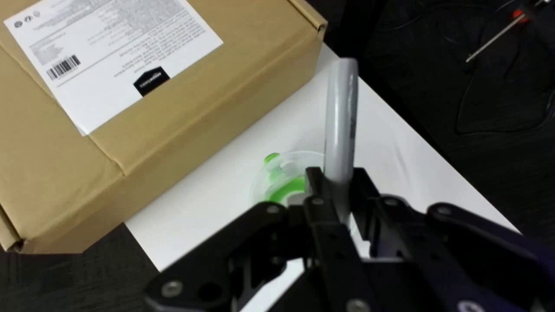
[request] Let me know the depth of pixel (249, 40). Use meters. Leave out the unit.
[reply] 0.280
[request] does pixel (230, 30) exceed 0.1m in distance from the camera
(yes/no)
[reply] yes
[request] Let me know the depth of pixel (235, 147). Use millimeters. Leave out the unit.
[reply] 340
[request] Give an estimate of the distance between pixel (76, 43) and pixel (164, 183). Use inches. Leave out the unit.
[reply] 5.6
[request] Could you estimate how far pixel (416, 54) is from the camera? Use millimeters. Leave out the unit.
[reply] 1124
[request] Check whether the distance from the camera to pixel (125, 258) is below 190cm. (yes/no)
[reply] yes
